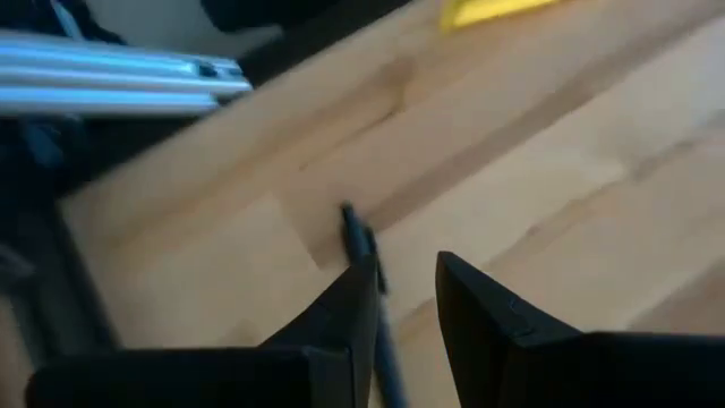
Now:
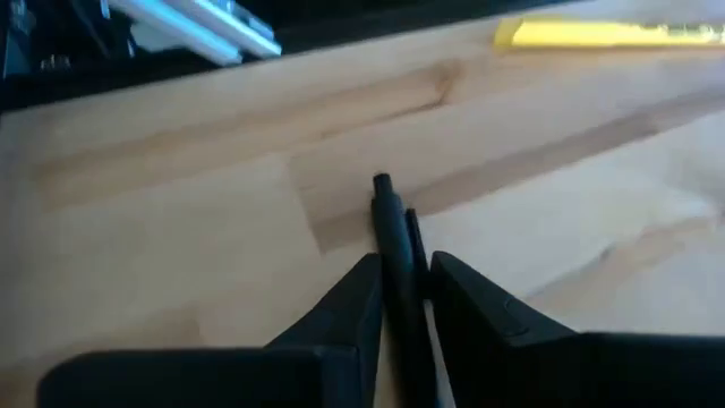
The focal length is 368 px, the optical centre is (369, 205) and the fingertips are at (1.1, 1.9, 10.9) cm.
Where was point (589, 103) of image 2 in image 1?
[531, 174]
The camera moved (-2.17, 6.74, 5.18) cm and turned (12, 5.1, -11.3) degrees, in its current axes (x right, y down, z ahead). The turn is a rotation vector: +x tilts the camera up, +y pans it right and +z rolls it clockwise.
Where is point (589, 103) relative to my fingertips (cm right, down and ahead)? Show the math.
Same point in image 1: (531, 174)
Lens distortion: small
With the camera's turn undone = (531, 174) rotated by (-12, -5.1, 11.3) degrees = (490, 279)
Shift in y = 279 - 103 = 176 px
Pixels from centre = 279 - 205 = 74 px
Depth = (focal length * move down - pixels from centre * move ahead) / shift = (368 * 6.74 - 74 * 5.18) / 176 = (2480.32 - 383.32) / 176 = 2097 / 176 = 11.9 cm
Right of the camera = (x - centre x) * depth / focal length = (589 - 369) * 11.9 / 368 = 7.1 cm
Down from the camera = (y - centre y) * depth / focal length = (103 - 205) * 11.9 / 368 = -3.3 cm
From the fingertips = (right, down, depth) - fingertips = (7.1, -3.3, 11.9) - (1.1, 1.9, 10.9) = (6.0, -5.2, 1.0) cm
Between the fingers? no
